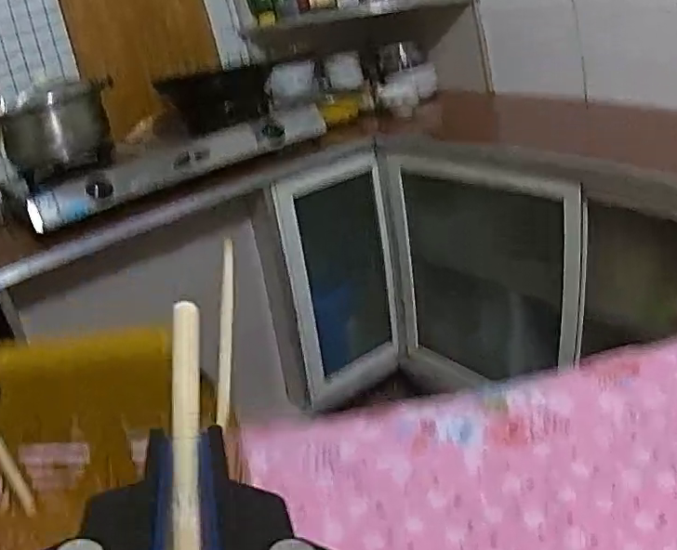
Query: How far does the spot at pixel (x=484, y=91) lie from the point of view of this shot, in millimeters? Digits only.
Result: 1702
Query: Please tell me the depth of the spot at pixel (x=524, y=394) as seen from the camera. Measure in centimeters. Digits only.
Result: 43.6
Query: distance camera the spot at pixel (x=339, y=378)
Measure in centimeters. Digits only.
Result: 149.2
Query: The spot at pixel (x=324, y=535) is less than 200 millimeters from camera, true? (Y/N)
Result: N
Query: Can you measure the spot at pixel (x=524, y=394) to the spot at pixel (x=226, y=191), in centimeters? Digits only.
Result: 82.6
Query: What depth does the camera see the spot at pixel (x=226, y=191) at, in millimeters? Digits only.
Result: 1126
